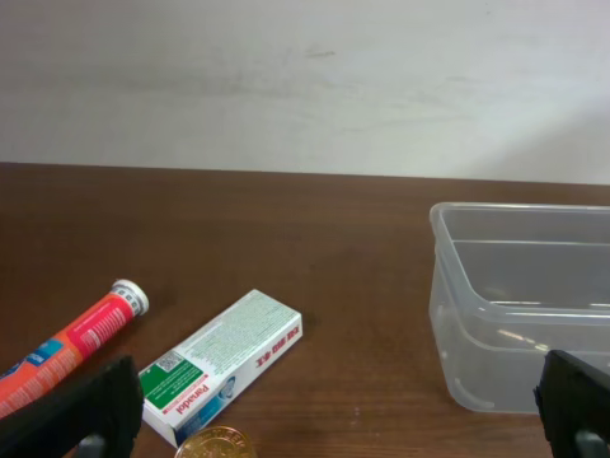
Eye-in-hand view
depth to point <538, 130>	568 millimeters
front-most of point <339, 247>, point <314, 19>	Point <339, 247>
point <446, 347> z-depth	281 millimeters
